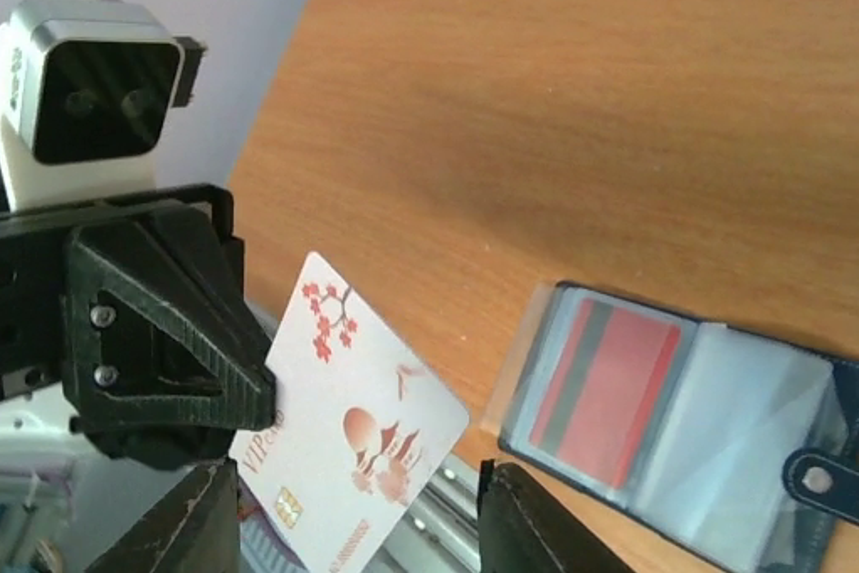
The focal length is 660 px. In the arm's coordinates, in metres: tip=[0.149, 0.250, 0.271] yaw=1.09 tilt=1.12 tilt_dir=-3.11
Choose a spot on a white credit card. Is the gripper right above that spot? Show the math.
White credit card: at (352, 427)
Going straight down, the gripper lands at: (828, 549)
Gap right in the picture: about -0.043 m
Gap up in the picture: about 0.022 m
Picture right, in the arm's axes = (cos(yaw), sin(yaw)) = (cos(1.09), sin(1.09)) = (0.462, 0.887)
Picture up, in the arm's axes = (-sin(yaw), cos(yaw)) = (-0.887, 0.462)
Move = gap right * picture right + gap up * picture up = -0.043 * (0.462, 0.887) + 0.022 * (-0.887, 0.462) = (-0.039, -0.028) m
Goal = tip + move = (0.149, 0.250) + (-0.039, -0.028) = (0.110, 0.222) m
Distance to move = sqrt((-0.039)^2 + (-0.028)^2) = 0.048 m
Lined up (within 0.02 m)? 0.048 >= 0.02, so no
